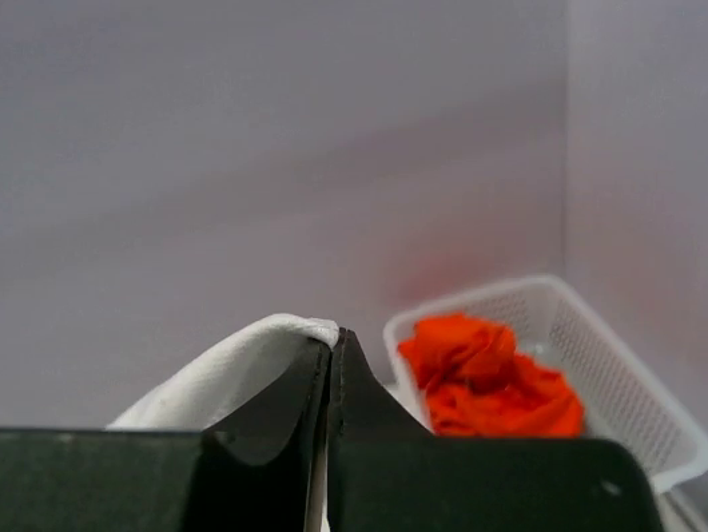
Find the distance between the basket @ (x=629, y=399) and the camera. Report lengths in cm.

58.0

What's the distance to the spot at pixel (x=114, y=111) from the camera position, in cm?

54.1

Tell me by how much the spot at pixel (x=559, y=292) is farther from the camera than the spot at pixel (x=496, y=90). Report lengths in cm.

10.8

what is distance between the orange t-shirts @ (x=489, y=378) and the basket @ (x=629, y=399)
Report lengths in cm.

15.6

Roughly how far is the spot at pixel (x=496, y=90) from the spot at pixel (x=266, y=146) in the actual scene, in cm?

27.1

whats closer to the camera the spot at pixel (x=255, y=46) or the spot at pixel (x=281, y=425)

spot at pixel (x=281, y=425)

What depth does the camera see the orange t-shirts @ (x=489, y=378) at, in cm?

61.0

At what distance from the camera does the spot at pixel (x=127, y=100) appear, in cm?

53.9

